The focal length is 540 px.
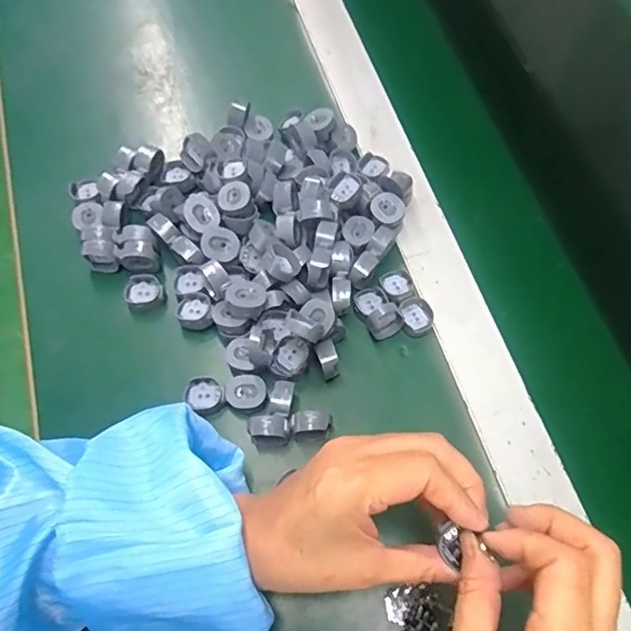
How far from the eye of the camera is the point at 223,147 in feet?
1.579

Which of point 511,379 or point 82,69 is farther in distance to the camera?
point 82,69

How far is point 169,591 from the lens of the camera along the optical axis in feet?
0.847

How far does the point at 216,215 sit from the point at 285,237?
5.7 cm

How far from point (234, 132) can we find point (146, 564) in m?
0.369

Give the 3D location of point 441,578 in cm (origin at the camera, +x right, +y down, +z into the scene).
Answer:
(6.5, 13.5, 26.3)

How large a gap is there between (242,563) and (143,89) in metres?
0.454

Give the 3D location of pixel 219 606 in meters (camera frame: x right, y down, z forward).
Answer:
(-0.047, 0.144, 0.260)

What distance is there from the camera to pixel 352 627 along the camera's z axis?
12.73 inches

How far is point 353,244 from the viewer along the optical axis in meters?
0.444

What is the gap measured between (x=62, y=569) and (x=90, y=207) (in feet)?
0.958

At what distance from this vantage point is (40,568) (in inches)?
11.55

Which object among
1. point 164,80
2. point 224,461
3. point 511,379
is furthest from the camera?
point 164,80

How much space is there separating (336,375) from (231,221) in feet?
0.478

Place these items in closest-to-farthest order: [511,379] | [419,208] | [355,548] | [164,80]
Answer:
[355,548] → [511,379] → [419,208] → [164,80]

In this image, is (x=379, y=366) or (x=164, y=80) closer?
(x=379, y=366)

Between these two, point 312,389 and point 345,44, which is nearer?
point 312,389

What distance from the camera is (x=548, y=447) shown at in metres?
0.375

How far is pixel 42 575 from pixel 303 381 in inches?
7.89

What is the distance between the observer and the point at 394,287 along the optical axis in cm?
42.7

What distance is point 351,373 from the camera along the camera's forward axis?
16.11 inches

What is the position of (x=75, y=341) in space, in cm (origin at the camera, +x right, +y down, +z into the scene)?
(-18.1, 2.1, 42.7)

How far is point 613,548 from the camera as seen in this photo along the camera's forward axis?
0.769ft
